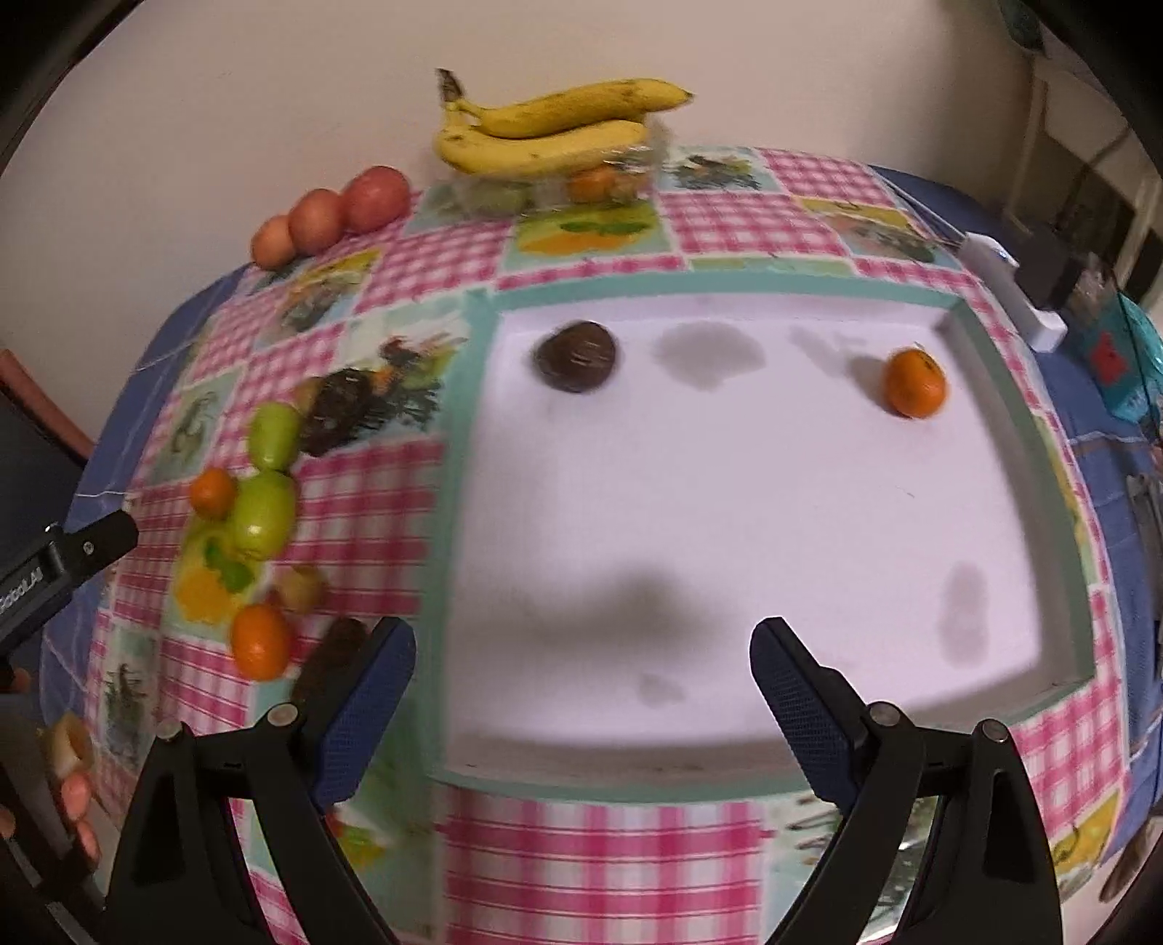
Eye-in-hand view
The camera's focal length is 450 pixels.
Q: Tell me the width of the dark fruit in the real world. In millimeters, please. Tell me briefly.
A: Probably around 37 millimeters.
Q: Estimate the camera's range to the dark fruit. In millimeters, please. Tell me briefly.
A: Around 185 millimeters.
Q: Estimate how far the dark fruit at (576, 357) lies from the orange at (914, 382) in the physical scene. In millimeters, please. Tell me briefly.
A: ~156 millimeters
